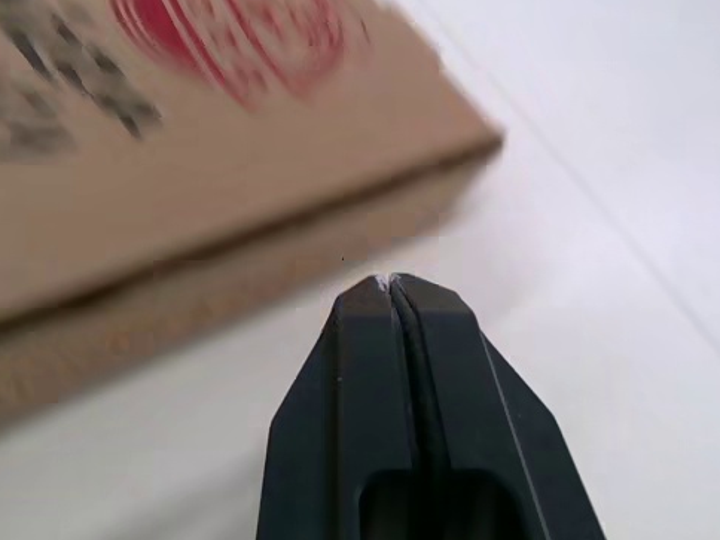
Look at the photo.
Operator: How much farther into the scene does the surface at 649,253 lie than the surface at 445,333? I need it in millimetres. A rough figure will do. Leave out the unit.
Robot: 195
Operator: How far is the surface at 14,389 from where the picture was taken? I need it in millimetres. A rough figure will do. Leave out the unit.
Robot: 128
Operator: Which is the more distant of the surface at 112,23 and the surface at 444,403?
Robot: surface at 112,23
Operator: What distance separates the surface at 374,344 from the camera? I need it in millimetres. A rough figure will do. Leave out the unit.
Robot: 71
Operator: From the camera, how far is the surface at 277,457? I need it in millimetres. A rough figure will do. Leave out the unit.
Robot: 62
